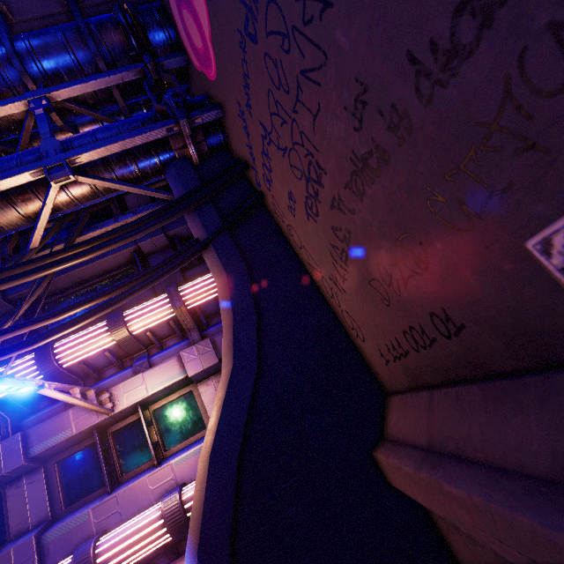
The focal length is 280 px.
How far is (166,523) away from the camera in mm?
5844

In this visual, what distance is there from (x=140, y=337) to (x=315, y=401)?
5.72 meters

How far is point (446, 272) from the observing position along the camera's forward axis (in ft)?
7.50

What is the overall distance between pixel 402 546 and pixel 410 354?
2.74 metres

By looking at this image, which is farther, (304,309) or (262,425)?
(304,309)

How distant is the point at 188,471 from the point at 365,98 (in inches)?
317

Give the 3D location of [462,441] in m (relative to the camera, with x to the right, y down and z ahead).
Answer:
(1.61, 1.42, 2.52)

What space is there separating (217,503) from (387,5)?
5.35 metres

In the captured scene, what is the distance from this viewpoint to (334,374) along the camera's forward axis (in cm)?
473

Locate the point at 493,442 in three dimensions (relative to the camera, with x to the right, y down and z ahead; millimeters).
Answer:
(1621, 1230, 2156)

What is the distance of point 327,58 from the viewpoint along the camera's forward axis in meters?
2.44

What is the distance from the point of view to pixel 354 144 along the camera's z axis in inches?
103

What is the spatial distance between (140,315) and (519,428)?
8.07 metres

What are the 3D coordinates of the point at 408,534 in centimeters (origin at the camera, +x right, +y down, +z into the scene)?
(173, 346, 387)

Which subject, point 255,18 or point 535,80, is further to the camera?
point 255,18

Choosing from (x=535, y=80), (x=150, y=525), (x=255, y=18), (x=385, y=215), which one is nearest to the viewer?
(x=535, y=80)

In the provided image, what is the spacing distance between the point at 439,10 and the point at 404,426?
4.11m

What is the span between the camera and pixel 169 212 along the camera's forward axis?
544 centimetres

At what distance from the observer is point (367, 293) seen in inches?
146

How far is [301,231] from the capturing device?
4883 mm

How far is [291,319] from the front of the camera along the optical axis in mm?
5121

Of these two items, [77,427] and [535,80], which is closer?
[535,80]

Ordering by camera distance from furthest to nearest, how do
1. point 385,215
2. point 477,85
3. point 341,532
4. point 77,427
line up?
point 77,427, point 341,532, point 385,215, point 477,85
